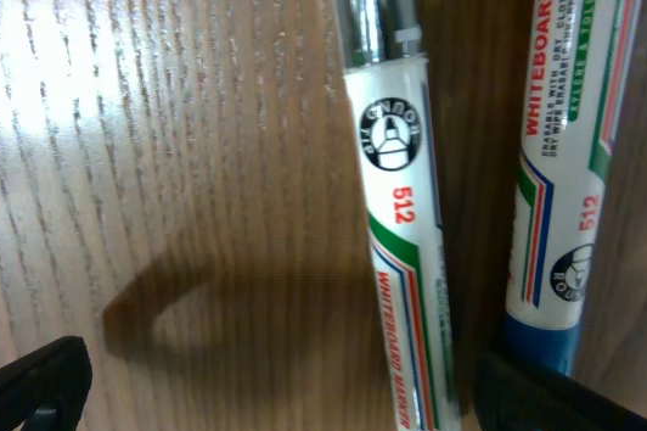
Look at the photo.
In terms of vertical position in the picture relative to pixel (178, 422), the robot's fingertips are further up.
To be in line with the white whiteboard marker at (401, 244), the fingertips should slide 2.6 cm to the right.
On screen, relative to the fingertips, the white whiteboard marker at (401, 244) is higher.
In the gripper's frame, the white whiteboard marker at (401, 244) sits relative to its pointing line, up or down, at 3.3 cm up.
